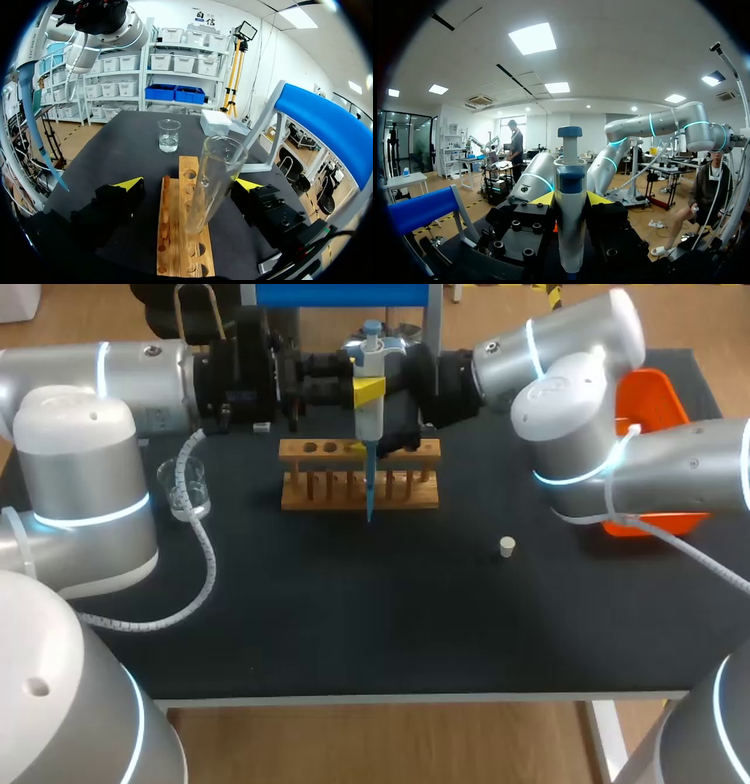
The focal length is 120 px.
[INFO] range to the spot at pixel (219, 71) (inches): 72
[INFO] farthest of the spot at pixel (267, 57) and the spot at pixel (248, 159): spot at pixel (267, 57)
[INFO] nearest to cam (the white tip box @ (216, 122)|the spot at pixel (183, 109)): white tip box @ (216, 122)
[INFO] distance from camera to the spot at pixel (127, 172) (inches): 11
[INFO] the white tip box @ (216, 122) to the spot at pixel (173, 55) dist (inches): 53
